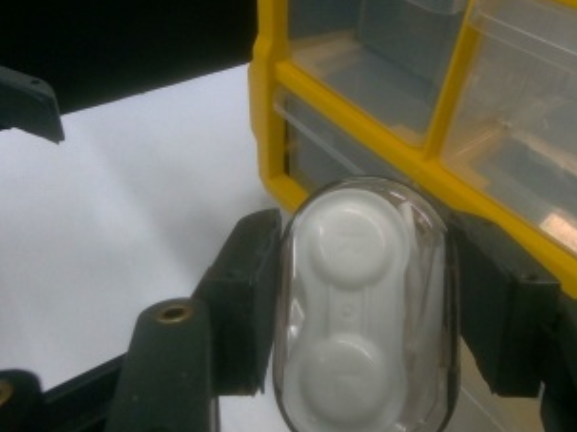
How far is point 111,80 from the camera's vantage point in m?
0.439

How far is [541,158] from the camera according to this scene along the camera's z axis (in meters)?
0.156

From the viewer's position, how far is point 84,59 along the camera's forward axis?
0.417 metres

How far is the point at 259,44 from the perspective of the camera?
26.0cm

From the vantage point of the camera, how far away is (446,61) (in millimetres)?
173

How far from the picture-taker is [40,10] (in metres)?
0.376

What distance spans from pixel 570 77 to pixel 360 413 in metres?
0.137

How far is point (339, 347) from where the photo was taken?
72 mm

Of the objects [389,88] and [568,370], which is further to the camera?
[389,88]

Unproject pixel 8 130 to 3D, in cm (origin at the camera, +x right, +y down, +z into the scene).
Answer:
(-25.7, -7.9, 40.5)

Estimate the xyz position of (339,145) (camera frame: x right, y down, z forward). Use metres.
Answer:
(0.030, -0.041, 0.240)

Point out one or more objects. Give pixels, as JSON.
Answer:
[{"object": "clear oval case", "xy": [357, 271]}]

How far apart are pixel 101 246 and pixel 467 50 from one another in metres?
0.273

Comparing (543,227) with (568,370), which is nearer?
(568,370)

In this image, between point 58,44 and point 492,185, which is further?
point 58,44

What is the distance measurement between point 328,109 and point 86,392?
8.02 inches

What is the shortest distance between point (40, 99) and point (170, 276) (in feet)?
0.497

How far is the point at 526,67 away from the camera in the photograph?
148 millimetres
